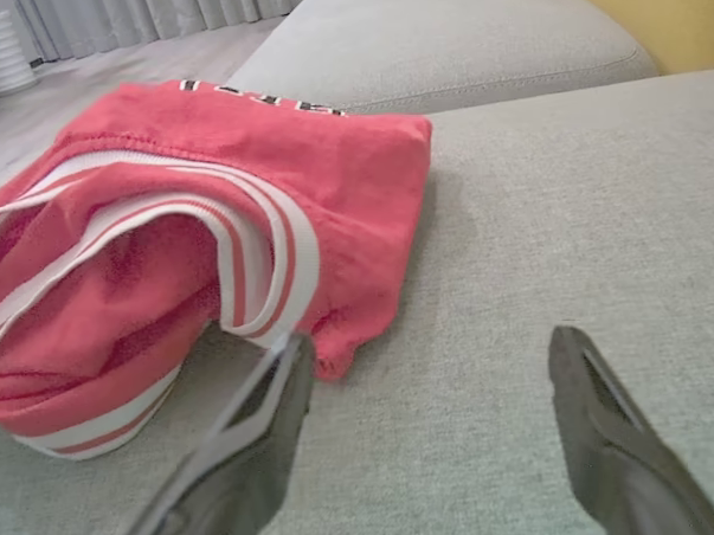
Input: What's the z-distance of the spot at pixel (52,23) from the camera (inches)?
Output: It's roughly 150.1 inches from the lens.
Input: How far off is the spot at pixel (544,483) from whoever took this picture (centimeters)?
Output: Depth: 16.6 centimeters.
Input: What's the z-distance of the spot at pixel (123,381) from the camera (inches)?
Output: Roughly 8.1 inches from the viewpoint.
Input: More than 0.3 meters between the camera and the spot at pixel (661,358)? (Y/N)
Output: N.
